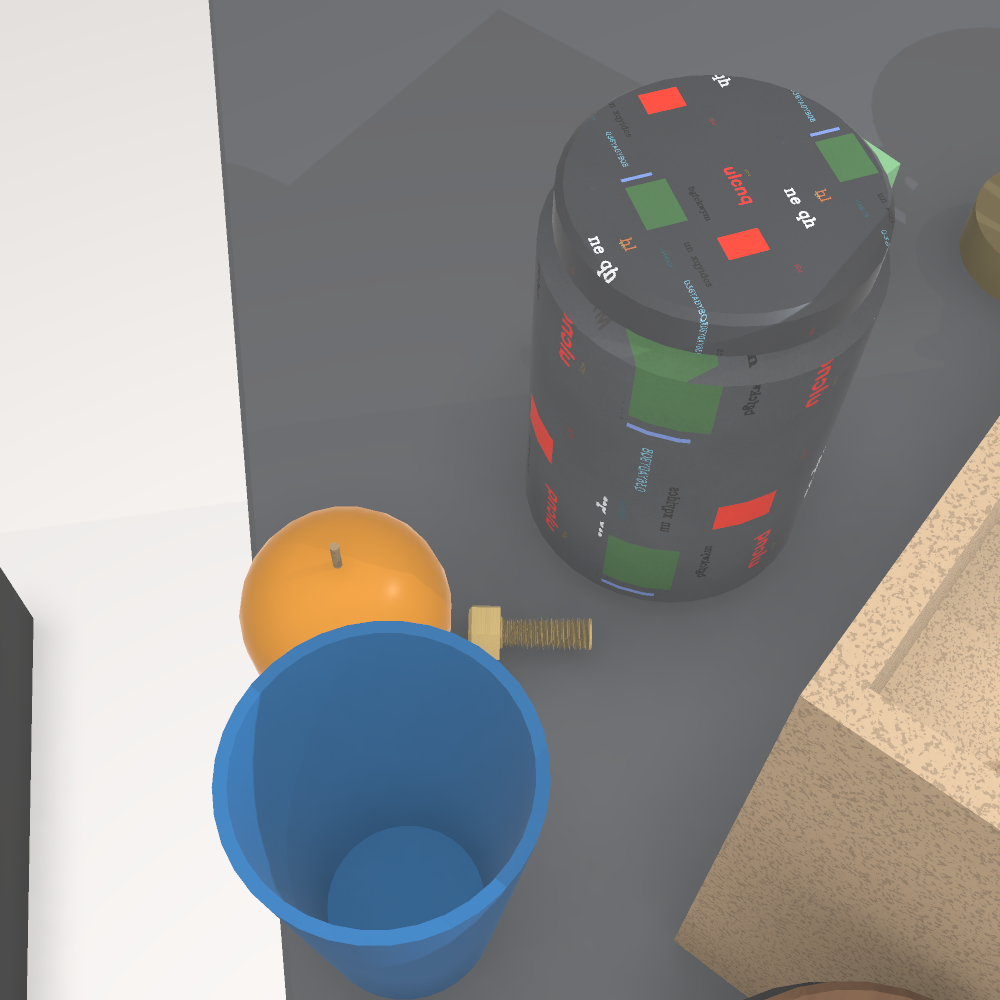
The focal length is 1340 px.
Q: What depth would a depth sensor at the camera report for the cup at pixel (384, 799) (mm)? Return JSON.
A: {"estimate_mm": 362}
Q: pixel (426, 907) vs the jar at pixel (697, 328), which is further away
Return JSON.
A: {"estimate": "pixel (426, 907)"}
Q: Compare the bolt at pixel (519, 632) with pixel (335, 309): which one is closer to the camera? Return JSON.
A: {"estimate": "bolt at pixel (519, 632)"}
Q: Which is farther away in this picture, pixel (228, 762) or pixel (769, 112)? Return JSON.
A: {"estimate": "pixel (769, 112)"}
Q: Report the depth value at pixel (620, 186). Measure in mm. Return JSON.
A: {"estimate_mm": 322}
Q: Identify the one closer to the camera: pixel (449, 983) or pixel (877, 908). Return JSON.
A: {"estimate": "pixel (877, 908)"}
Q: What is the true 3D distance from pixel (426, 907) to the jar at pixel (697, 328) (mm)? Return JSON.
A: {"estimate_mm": 175}
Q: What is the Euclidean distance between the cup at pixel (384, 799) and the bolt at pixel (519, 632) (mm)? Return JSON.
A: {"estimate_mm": 69}
